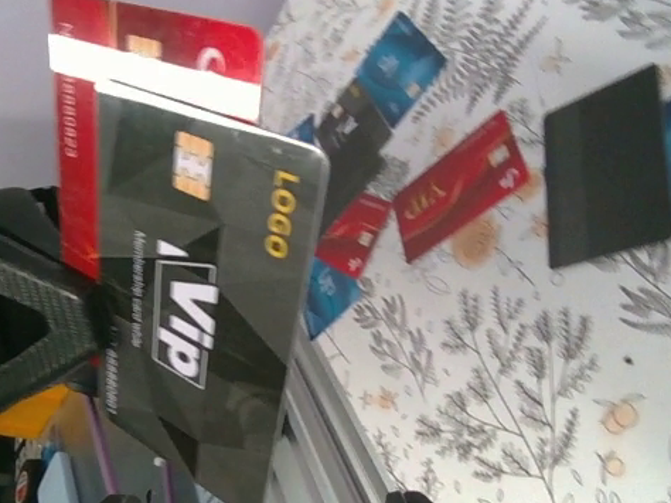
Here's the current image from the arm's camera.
which is deeper the red VIP card near x=480, y=173 or the black VIP credit card near x=210, y=182 Answer: The red VIP card.
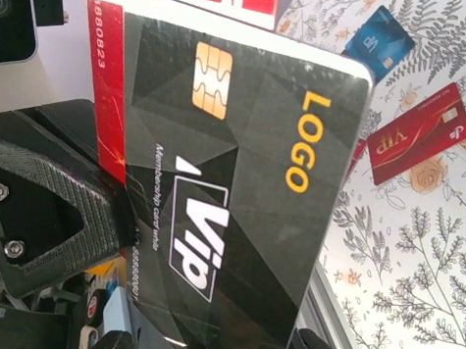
which is deeper the red VIP card near x=432, y=127 or the black VIP credit card near x=246, y=101 Answer: The red VIP card.
